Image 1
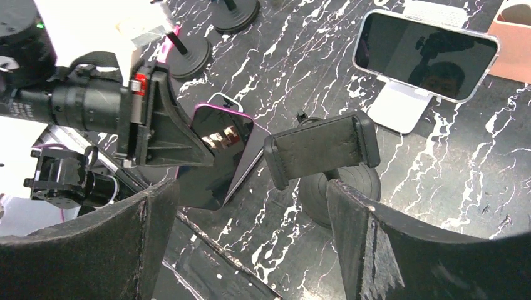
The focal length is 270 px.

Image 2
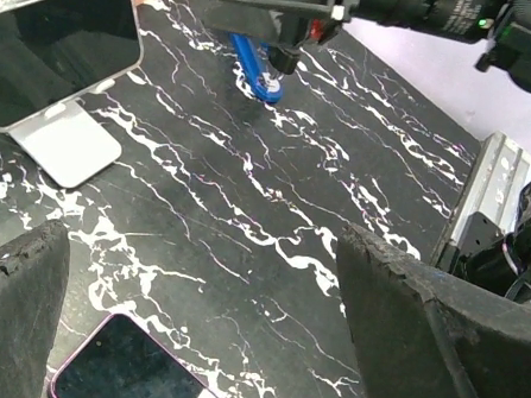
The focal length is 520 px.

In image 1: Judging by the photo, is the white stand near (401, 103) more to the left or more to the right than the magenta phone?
right
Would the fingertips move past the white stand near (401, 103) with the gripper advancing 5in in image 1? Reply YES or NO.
NO
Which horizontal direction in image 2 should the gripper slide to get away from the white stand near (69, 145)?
right
